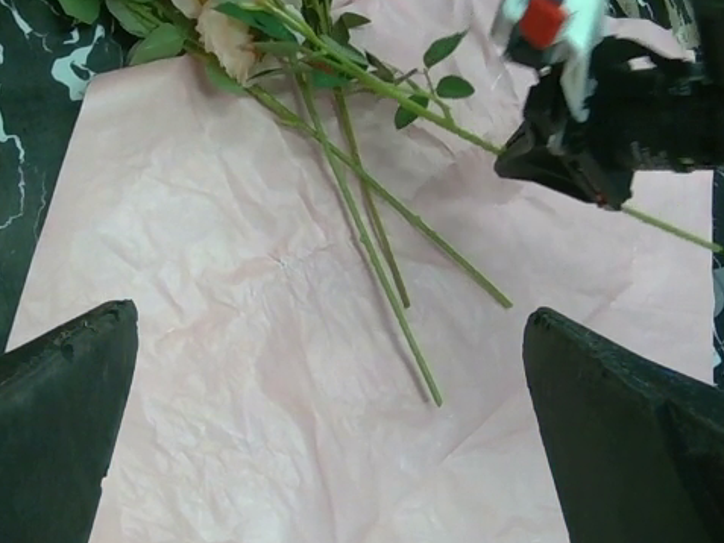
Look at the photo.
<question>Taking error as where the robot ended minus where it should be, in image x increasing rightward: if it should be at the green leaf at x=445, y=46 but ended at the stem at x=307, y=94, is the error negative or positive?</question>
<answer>negative</answer>
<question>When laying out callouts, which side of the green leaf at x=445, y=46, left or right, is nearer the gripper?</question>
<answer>left</answer>
